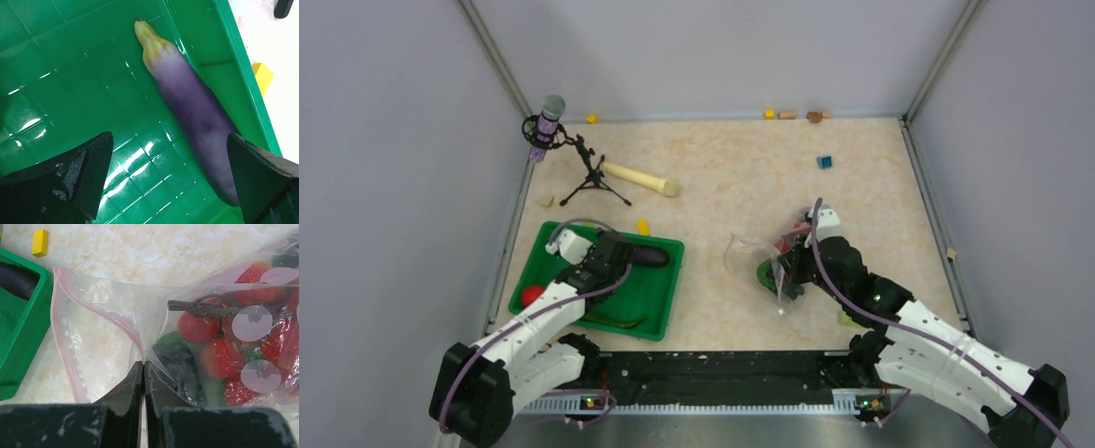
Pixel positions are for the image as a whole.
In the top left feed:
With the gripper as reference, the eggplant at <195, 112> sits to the right.
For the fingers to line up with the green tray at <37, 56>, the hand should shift 97 mm left.
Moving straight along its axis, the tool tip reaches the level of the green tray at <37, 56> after 46 mm.
